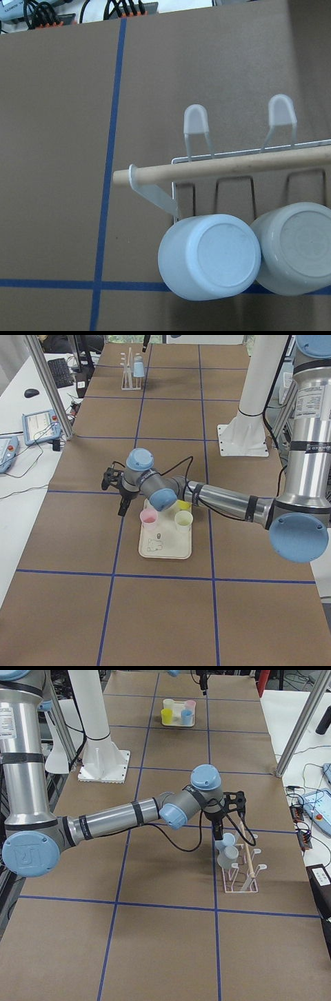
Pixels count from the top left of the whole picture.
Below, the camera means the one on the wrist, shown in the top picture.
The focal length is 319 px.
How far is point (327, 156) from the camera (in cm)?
21.2
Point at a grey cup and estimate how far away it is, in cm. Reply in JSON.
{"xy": [304, 248], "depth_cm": 21.3}
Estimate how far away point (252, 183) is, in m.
0.389
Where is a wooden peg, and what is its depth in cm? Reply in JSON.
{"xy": [262, 165], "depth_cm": 21.9}
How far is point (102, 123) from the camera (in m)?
0.456
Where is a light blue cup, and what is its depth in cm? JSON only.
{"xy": [209, 257], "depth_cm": 22.2}
